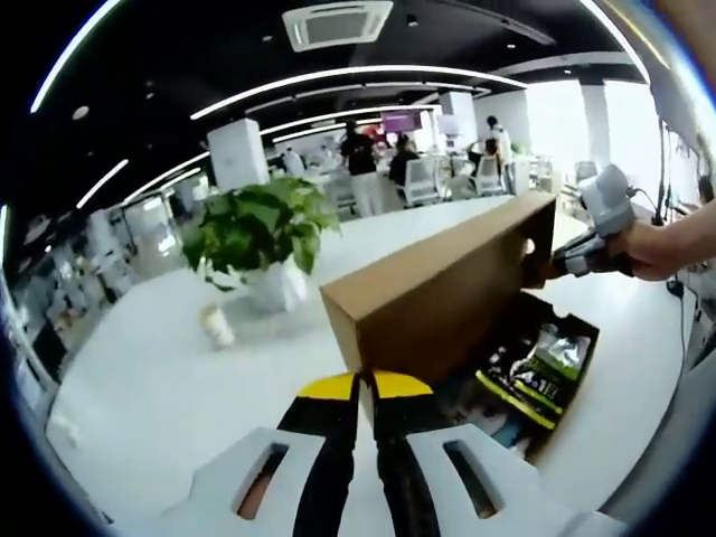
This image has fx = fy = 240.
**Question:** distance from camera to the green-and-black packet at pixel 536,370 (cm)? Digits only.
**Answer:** 20.9

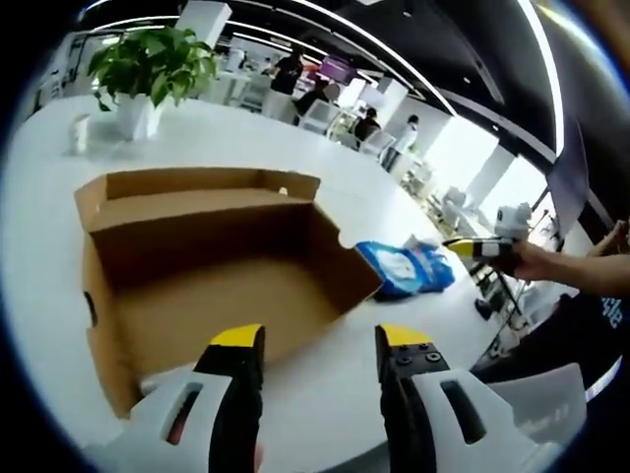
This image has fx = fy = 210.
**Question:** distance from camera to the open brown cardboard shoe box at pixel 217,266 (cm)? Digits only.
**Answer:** 24.3

